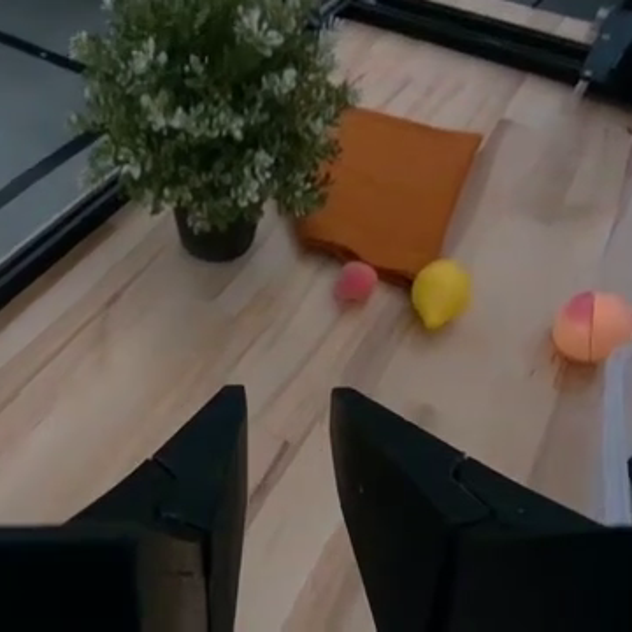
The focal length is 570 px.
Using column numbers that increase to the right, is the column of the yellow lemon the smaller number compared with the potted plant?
no
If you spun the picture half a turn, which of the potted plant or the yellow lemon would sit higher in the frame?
the yellow lemon
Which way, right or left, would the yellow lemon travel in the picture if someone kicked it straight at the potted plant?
left
